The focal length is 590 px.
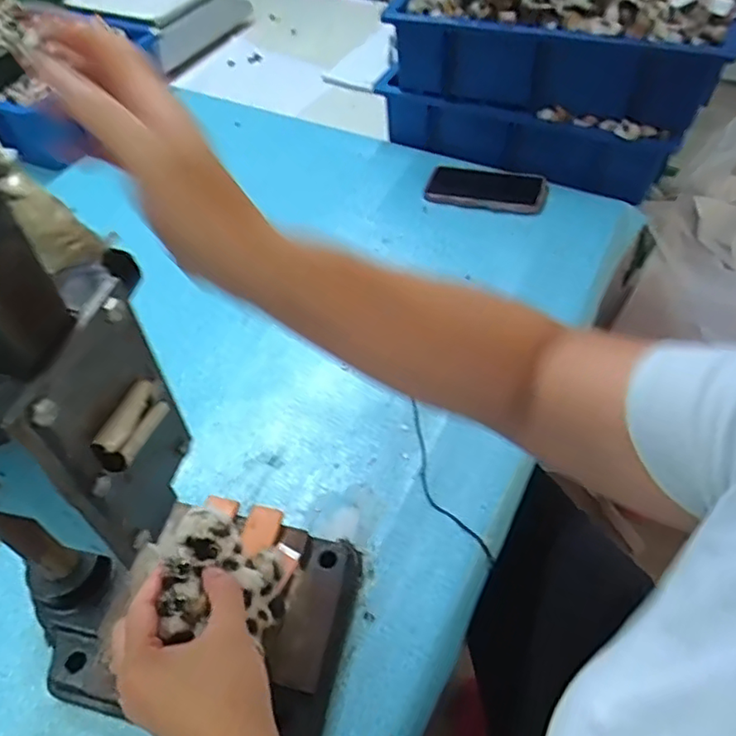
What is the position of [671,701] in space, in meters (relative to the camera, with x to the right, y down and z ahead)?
(0.137, 0.150, 0.274)

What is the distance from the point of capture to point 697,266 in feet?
3.00

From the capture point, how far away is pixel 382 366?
15.54 inches

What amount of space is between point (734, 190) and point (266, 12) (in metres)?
1.06

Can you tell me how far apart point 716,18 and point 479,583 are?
0.68 meters

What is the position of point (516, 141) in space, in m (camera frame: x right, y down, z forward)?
(0.211, -0.324, 0.832)

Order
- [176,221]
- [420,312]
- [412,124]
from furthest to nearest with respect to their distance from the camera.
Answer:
1. [412,124]
2. [420,312]
3. [176,221]

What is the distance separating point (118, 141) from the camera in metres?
0.28

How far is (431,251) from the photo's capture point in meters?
0.79

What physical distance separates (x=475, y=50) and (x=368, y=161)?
0.23 meters

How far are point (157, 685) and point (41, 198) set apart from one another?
28.1 cm

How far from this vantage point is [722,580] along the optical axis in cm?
27.9

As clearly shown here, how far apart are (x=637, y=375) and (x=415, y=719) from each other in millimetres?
308

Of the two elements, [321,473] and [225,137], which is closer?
[321,473]

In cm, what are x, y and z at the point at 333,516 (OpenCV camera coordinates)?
(-3.3, 13.7, 55.7)

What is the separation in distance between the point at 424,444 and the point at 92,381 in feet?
1.29

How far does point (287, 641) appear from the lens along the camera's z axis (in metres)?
0.45

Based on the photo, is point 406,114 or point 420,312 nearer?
point 420,312

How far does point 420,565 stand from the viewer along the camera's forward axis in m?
0.52

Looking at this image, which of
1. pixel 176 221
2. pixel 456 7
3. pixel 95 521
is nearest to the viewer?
pixel 95 521

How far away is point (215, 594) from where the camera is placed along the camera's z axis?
0.40 meters

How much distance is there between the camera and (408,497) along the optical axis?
560mm
